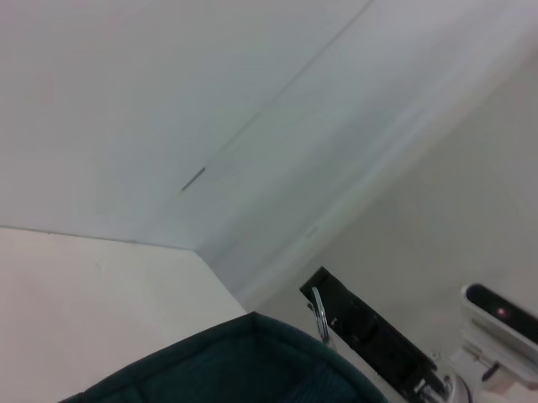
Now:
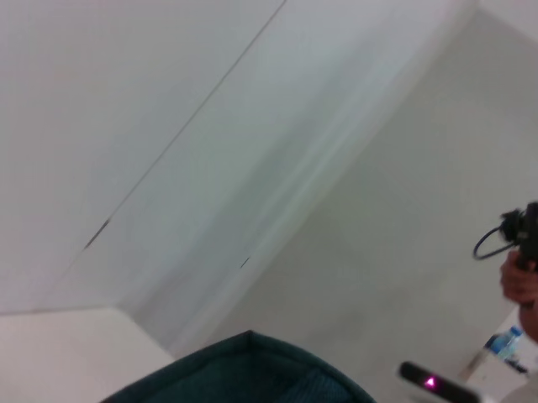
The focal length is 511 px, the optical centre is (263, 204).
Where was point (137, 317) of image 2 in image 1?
[210, 265]
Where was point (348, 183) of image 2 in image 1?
[423, 166]
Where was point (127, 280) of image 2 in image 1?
[208, 227]
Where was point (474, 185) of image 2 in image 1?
out of view
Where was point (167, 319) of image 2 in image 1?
[235, 272]
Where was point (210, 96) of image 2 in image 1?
[308, 62]
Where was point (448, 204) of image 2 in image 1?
[526, 198]
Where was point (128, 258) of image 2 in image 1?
[212, 207]
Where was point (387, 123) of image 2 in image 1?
[472, 109]
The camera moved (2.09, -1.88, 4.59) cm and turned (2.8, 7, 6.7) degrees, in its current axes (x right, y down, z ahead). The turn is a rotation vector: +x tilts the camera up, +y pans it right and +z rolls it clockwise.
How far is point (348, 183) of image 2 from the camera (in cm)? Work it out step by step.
Same point in image 1: (423, 166)
Lens distortion: small
Without the rotation = (423, 166) rotated by (-2.8, -7, -6.7) degrees = (353, 178)
Parallax in x = 353 - 348 = 5 px, too small to triangulate
Depth by eye ~ 166.8 cm
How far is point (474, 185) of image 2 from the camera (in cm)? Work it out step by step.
Same point in image 1: out of view, so can't triangulate
Depth by eye ~ 163.4 cm
